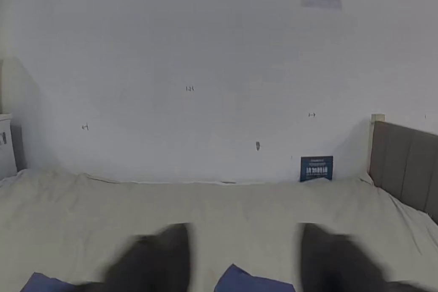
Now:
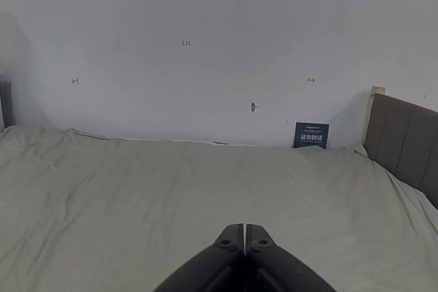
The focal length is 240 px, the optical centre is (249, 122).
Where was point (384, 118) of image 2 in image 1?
[385, 145]
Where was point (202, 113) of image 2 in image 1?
[209, 154]
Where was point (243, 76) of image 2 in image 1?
[246, 117]
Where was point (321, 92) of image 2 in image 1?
[322, 125]
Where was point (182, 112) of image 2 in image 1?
[190, 154]
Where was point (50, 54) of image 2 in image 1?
[60, 101]
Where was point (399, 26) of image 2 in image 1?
[393, 51]
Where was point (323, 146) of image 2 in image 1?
[329, 178]
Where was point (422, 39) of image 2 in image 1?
[417, 60]
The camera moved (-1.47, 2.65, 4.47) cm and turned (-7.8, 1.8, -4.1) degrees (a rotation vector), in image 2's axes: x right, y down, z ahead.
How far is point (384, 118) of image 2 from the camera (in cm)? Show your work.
Match in image 1: (385, 145)
Lens distortion: too large to triangulate
Depth by eye ~ 96.4 cm
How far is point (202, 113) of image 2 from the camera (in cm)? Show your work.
Match in image 1: (209, 154)
Lens distortion: small
With the camera's turn undone = (209, 154) rotated by (7.8, -1.8, 4.1) degrees = (201, 118)
Shift in y = 118 - 113 = 5 px, too small to triangulate
Depth by eye ~ 116.3 cm
